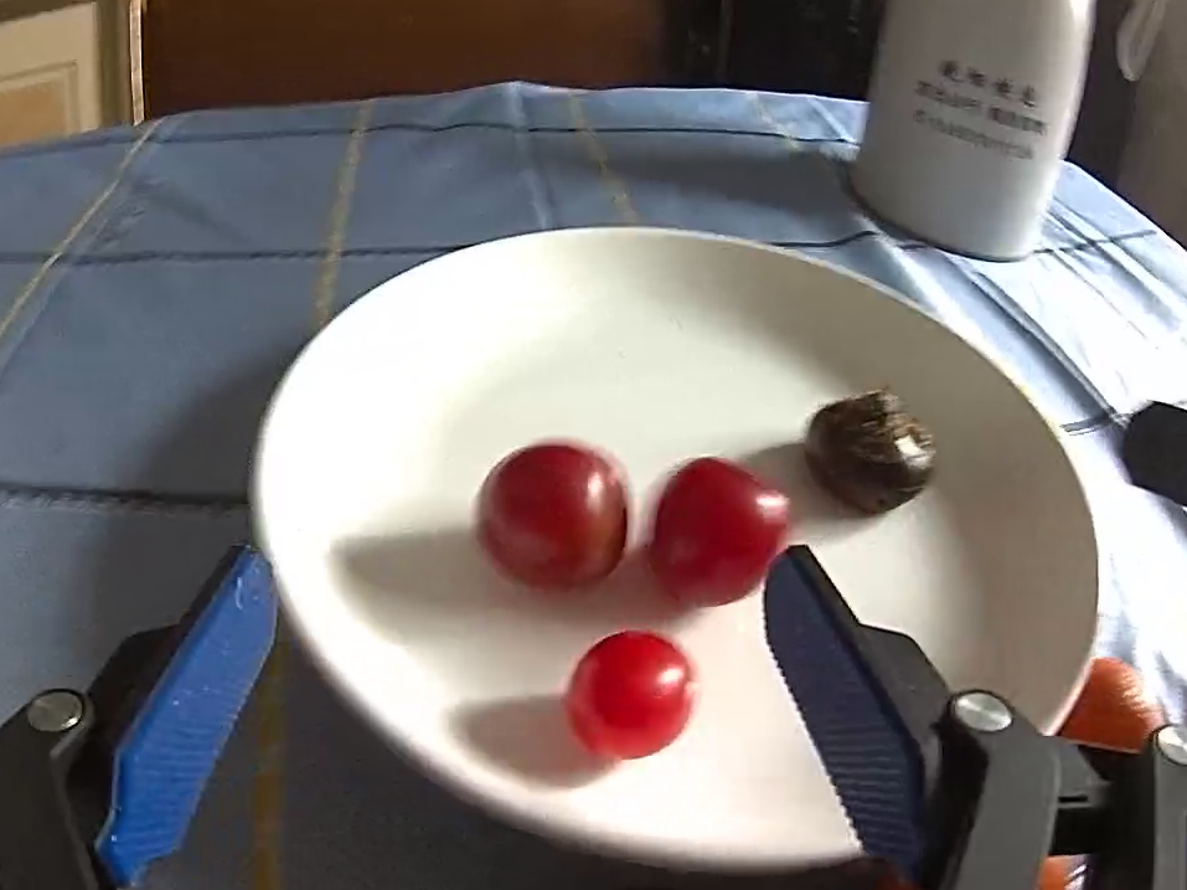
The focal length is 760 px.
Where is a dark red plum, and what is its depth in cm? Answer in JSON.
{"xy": [553, 514], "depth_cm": 17.8}
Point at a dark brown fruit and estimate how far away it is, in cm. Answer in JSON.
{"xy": [870, 451], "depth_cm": 21.6}
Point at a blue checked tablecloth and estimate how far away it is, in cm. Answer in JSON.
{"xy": [32, 353], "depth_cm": 28.3}
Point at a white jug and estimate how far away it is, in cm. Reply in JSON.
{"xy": [982, 40], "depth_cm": 34.4}
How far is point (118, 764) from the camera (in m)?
0.062
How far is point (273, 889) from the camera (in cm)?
13.5
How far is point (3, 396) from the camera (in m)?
0.259
